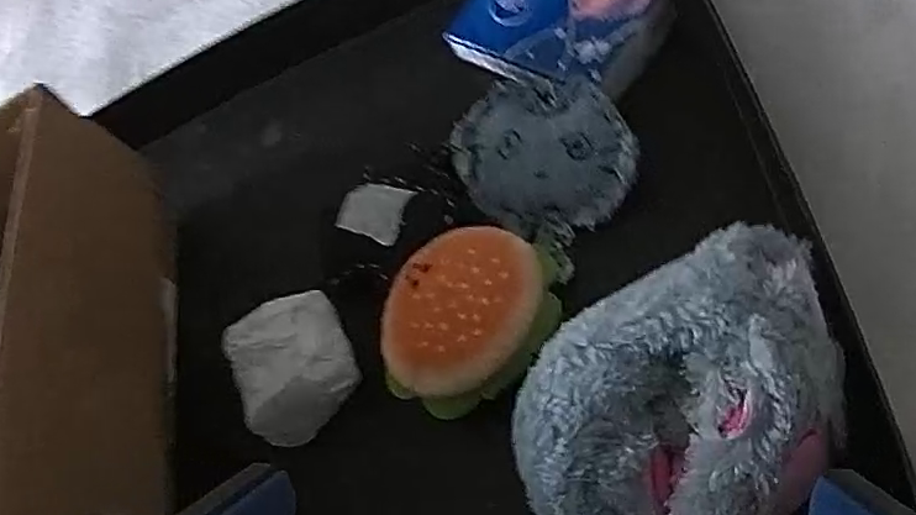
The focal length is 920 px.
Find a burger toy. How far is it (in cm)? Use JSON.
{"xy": [461, 325], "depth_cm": 25.6}
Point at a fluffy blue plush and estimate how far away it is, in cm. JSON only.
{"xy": [677, 405], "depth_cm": 20.4}
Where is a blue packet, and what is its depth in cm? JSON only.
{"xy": [559, 22], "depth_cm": 30.4}
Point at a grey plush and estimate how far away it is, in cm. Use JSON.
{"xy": [547, 158], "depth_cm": 28.4}
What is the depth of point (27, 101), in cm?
28.8
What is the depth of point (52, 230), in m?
0.277
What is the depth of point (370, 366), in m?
0.289
